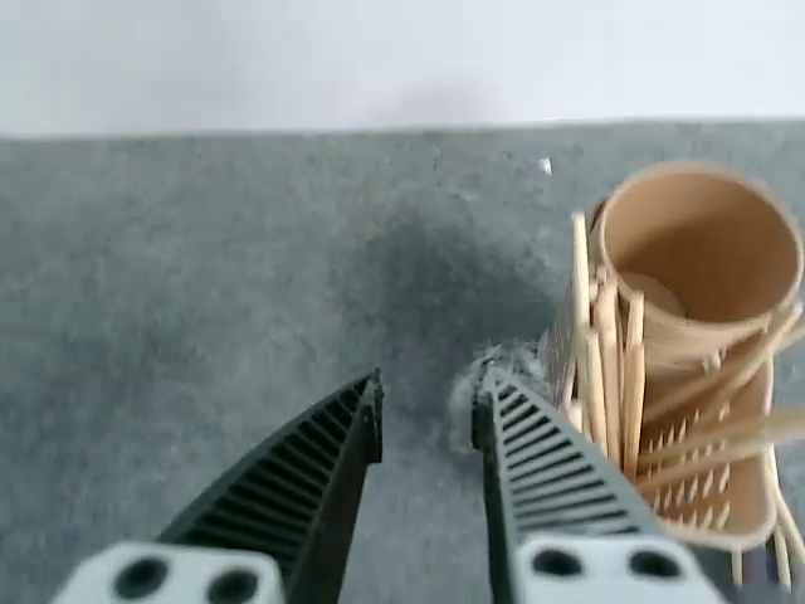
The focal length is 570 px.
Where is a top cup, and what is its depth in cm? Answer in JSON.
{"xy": [686, 229], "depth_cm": 25.2}
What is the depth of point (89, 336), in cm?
41.5
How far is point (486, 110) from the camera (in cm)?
46.9
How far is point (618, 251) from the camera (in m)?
0.274
